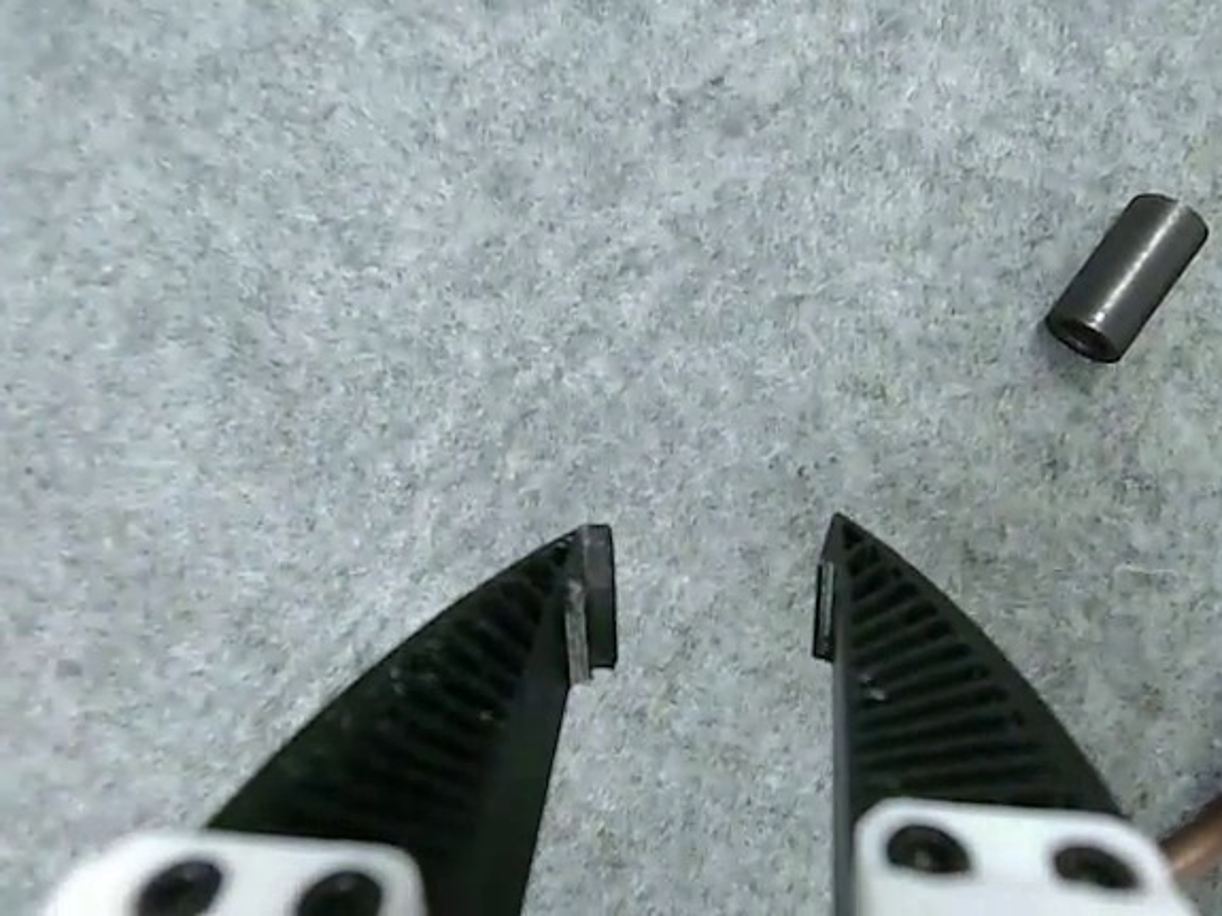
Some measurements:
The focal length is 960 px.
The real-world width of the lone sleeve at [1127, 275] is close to 0.6 inches.
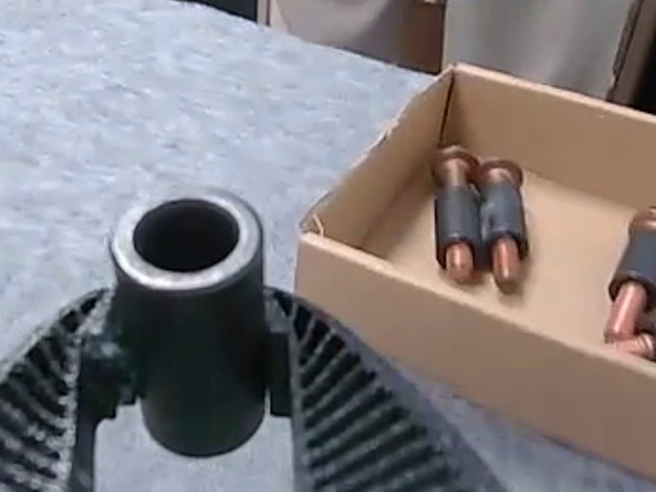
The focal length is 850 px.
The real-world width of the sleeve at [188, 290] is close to 0.8 inches.
